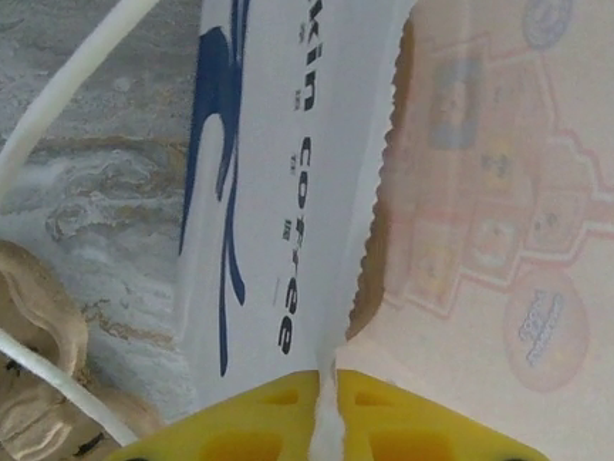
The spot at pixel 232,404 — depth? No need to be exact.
3 inches.
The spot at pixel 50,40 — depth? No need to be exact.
15 inches.
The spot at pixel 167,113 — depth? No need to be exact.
15 inches.
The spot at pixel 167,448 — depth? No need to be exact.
3 inches.
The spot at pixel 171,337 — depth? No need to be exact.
15 inches.
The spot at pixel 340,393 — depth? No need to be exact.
3 inches.
